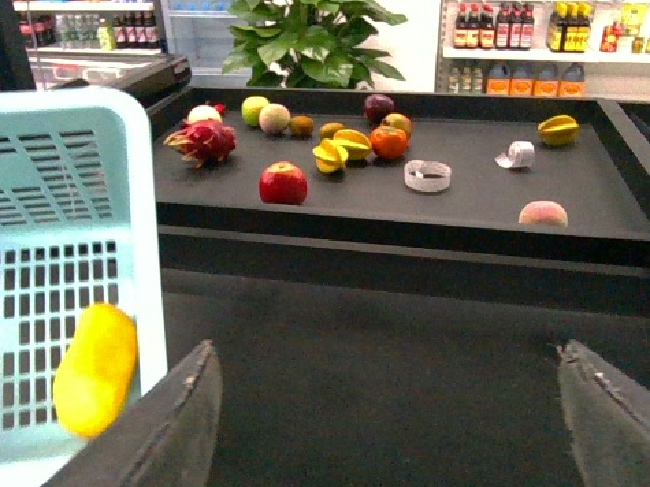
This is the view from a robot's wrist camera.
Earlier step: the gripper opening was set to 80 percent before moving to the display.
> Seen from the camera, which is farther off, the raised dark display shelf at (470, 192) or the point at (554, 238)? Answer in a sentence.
Out of the raised dark display shelf at (470, 192) and the point at (554, 238), the one further from the camera is the raised dark display shelf at (470, 192).
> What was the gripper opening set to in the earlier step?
80 percent
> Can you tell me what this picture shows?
A robot gripper faces a dark store display with scattered fruit, with a pale blue basket on the left and shelves of bottles behind.
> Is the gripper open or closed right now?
The gripper is open, with its two fingers spread wide apart.
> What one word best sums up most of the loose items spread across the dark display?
Fruit
